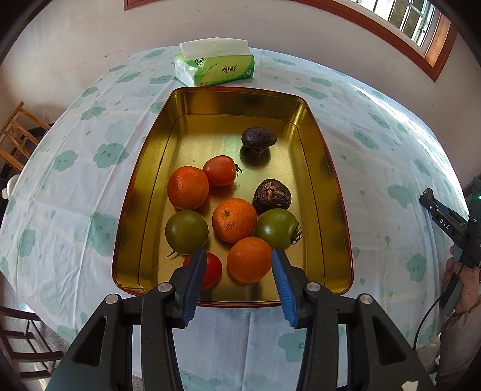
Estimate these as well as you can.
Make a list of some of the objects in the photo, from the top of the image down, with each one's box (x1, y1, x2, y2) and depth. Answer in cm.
1. green tissue pack: [174, 38, 255, 86]; 24.4 cm
2. gold metal tray: [112, 87, 353, 307]; 22.9 cm
3. dried brown mushroom: [241, 127, 277, 153]; 19.5 cm
4. red tomato: [203, 155, 242, 186]; 16.9 cm
5. orange fruit: [167, 166, 209, 210]; 15.1 cm
6. dried brown mushroom: [253, 179, 292, 212]; 16.7 cm
7. orange fruit: [212, 198, 257, 244]; 14.3 cm
8. green tomato: [255, 208, 302, 250]; 14.3 cm
9. green tomato: [165, 210, 209, 255]; 13.6 cm
10. orange fruit: [227, 237, 272, 283]; 12.8 cm
11. red tomato: [182, 252, 222, 289]; 13.2 cm

